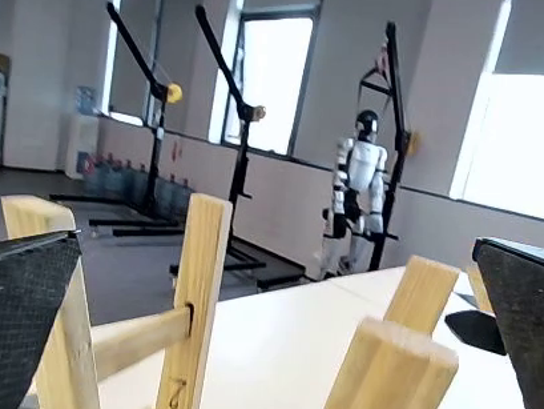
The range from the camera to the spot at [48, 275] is 9 centimetres.
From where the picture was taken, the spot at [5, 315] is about 7 centimetres away.
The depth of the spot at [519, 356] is 8 centimetres.
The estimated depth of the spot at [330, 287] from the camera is 89 centimetres.
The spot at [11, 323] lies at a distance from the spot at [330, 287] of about 85 centimetres.
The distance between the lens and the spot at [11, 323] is 8 centimetres.
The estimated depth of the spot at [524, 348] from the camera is 7 centimetres.
